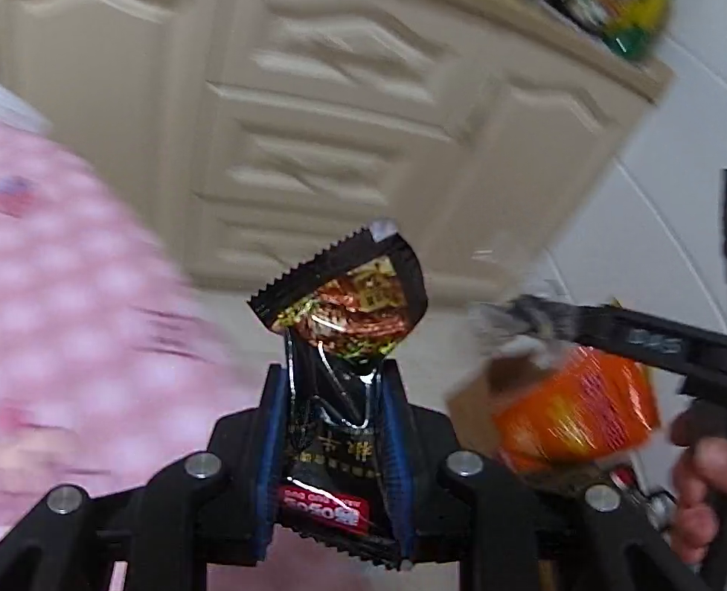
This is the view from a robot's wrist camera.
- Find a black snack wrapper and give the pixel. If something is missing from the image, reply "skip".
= 341,315
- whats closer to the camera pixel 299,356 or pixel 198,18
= pixel 299,356
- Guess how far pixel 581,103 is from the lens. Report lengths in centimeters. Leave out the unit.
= 74.7
